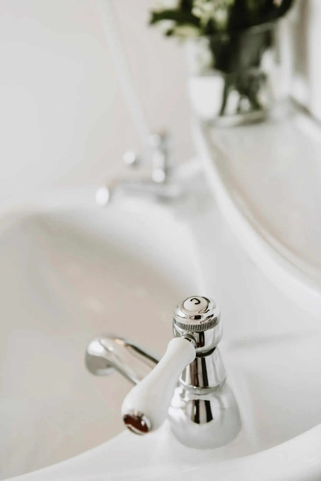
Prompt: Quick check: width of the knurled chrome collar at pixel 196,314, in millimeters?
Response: 33 mm

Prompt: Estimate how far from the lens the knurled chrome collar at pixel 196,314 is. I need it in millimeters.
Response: 477 mm

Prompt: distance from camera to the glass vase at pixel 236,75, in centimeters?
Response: 89.1 cm

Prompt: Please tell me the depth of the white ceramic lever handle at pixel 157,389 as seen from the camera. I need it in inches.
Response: 16.7 in

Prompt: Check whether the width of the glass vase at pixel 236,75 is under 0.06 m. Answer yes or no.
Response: No

